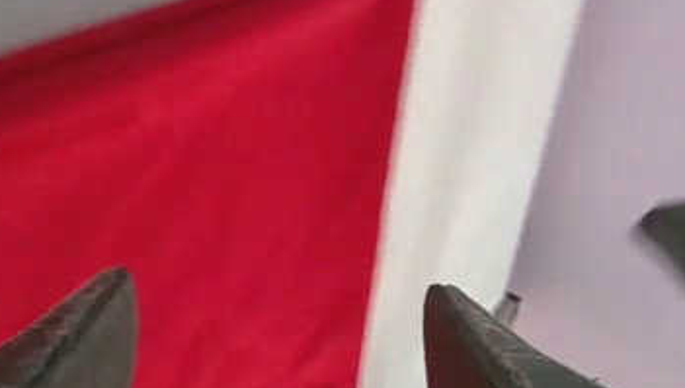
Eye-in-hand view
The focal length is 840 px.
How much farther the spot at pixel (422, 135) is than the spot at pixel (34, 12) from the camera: 23.9 centimetres.
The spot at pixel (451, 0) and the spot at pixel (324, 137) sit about 11.2 centimetres from each other.
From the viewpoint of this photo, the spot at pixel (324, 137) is 31.4 centimetres away.
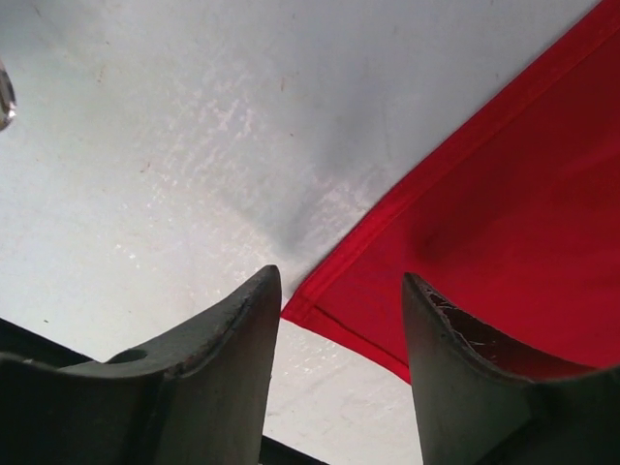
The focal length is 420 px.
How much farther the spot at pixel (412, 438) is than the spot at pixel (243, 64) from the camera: 11.7 centimetres.
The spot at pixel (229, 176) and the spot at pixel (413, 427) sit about 17.6 centimetres from each other.
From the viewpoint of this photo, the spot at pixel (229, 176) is 14.1 centimetres away.
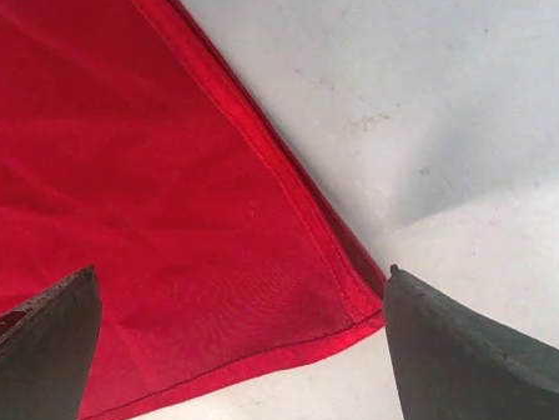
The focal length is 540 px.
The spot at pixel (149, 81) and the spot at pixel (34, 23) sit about 3.9 centimetres from each other.
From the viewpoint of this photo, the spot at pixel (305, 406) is 22.0 centimetres away.
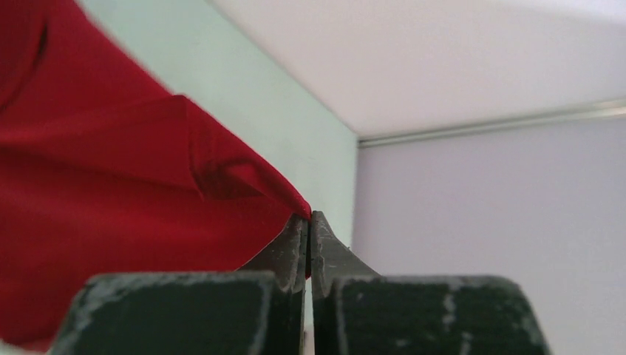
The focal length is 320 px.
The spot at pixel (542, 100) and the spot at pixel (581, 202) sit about 24.6 centimetres from each other.
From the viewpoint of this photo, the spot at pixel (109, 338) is 3.0 centimetres away.
